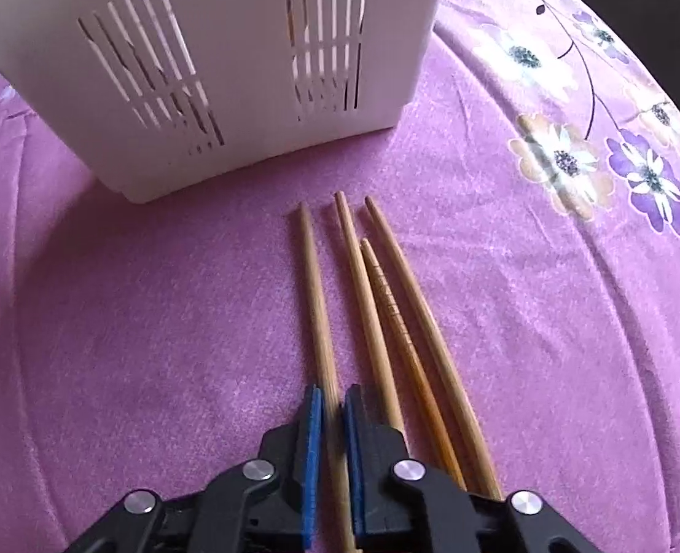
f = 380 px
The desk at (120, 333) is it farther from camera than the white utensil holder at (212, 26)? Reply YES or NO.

YES

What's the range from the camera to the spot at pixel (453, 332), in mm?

The camera is 135 mm from the spot at pixel (453, 332).

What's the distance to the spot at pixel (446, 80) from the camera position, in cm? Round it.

Somewhere near 18 cm.

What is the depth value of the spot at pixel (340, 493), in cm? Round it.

Estimated at 11 cm.

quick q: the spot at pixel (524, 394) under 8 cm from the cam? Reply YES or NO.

NO

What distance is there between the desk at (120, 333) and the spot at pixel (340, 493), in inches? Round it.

The distance is about 4 in.

